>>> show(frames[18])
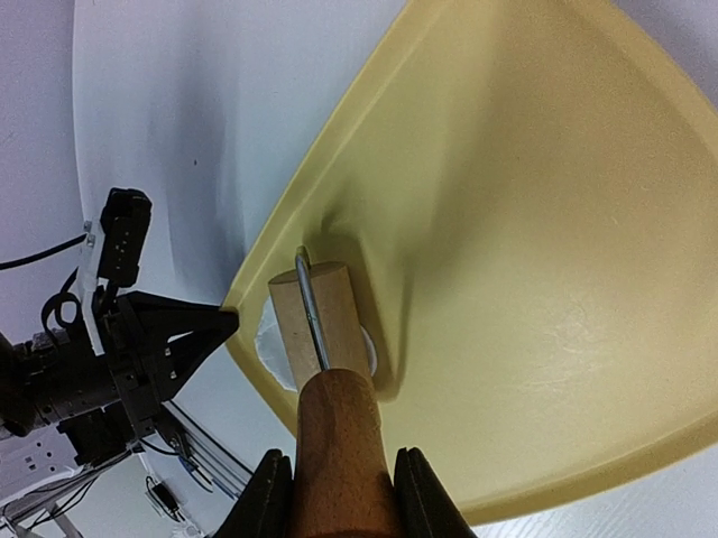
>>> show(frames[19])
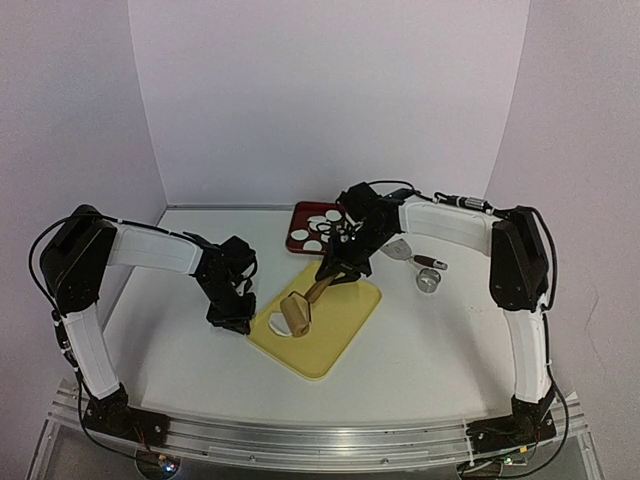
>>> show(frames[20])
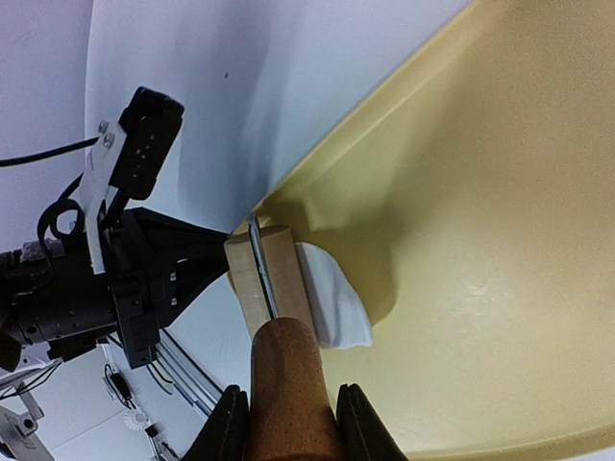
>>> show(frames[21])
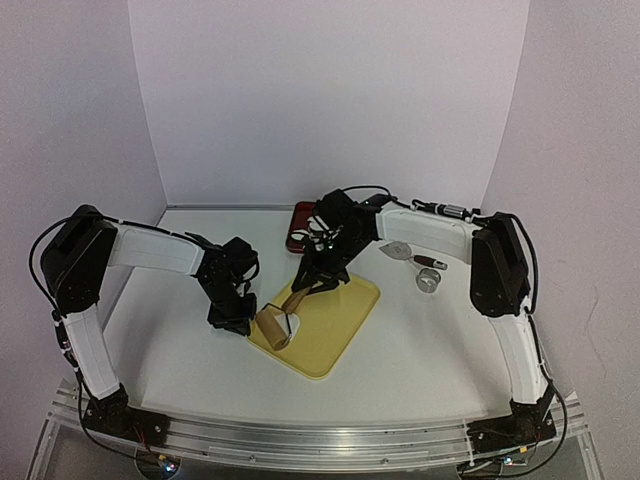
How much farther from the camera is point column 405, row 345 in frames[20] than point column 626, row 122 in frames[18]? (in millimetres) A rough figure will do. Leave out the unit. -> 66
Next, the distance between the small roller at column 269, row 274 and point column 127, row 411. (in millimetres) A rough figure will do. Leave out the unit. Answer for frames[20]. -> 853
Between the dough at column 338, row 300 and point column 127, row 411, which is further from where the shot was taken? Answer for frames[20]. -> point column 127, row 411
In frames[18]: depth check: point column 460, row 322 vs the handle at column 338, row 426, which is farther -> point column 460, row 322
